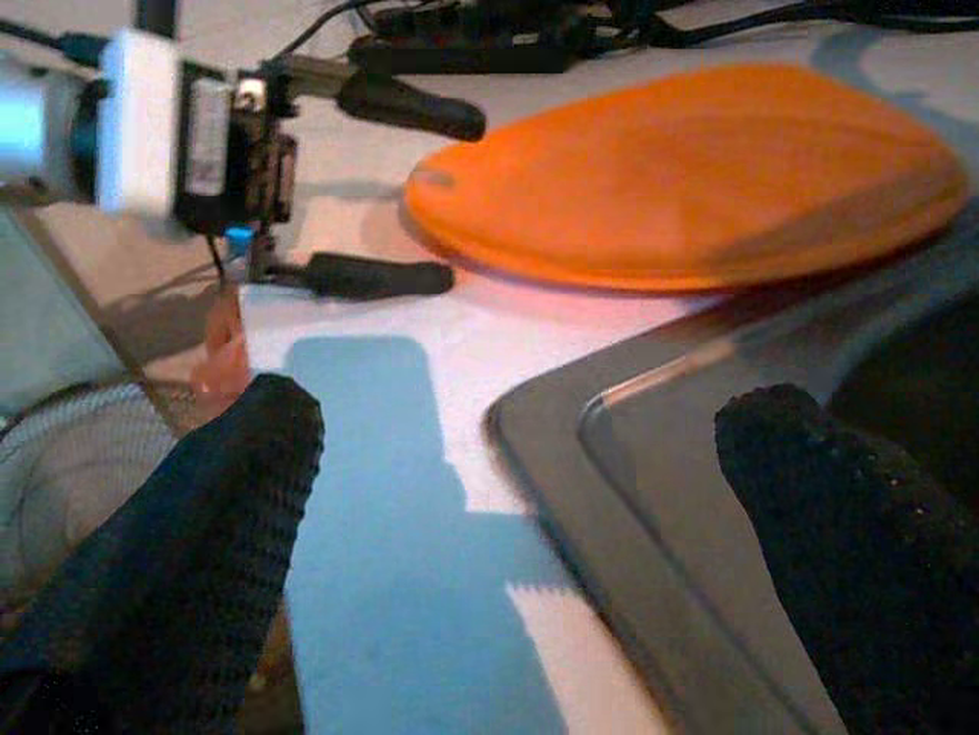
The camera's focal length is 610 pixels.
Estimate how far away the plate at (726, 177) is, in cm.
27.2
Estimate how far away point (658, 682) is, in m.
0.123
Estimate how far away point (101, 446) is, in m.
0.814
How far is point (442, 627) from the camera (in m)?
0.146
